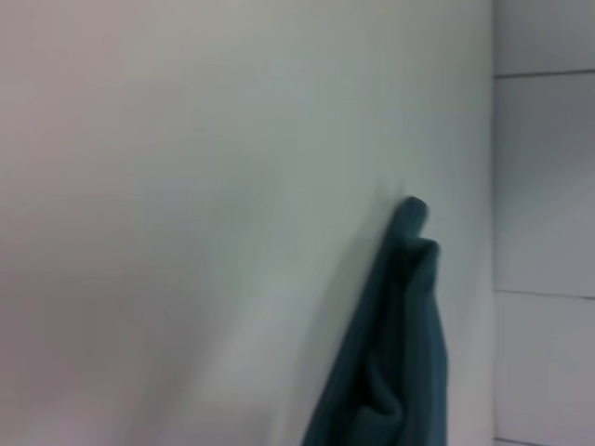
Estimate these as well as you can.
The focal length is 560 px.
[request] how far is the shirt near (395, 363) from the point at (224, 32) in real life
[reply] 17.7 cm.
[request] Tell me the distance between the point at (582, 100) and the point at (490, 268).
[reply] 30.1 cm.
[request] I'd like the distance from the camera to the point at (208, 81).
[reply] 15.1 cm.
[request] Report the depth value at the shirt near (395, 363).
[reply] 27.0 cm.
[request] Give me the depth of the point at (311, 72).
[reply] 21.9 cm.
